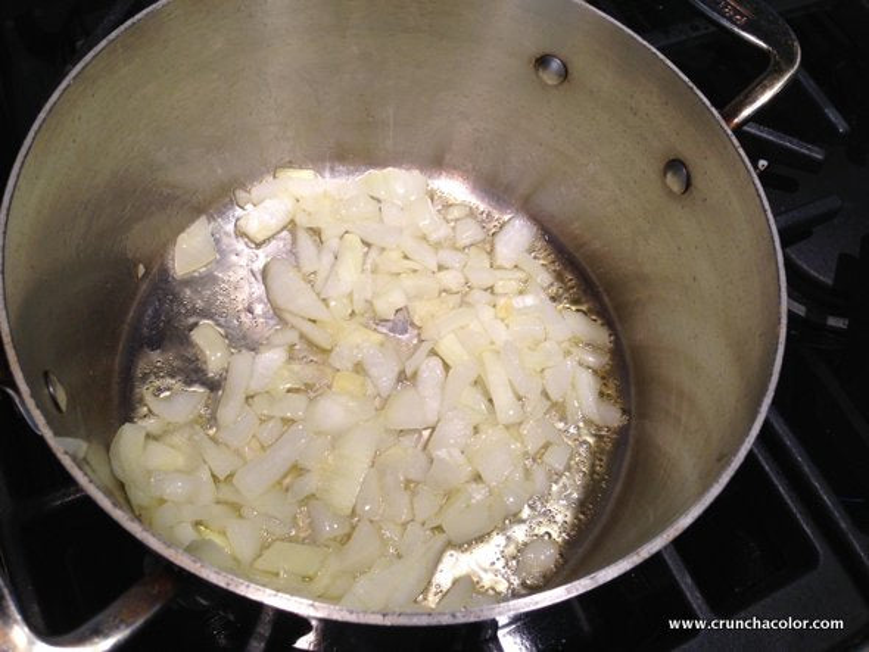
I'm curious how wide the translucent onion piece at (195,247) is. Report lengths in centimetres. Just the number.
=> 1.8
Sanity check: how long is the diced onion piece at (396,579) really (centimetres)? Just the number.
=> 3.9
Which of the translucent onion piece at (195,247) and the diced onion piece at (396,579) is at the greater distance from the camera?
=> translucent onion piece
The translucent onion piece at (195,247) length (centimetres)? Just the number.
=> 2.6
